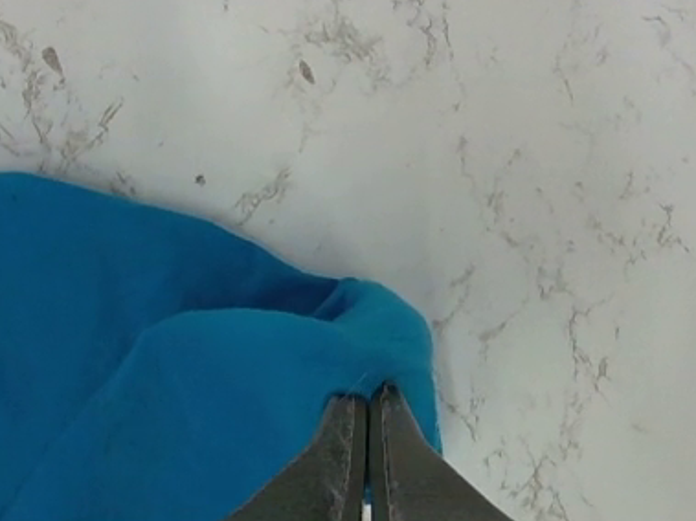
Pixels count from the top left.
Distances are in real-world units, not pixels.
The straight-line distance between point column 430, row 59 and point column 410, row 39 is 0.015 m.
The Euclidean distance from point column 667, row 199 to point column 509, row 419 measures 0.156 m.
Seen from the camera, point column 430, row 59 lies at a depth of 0.396 m.
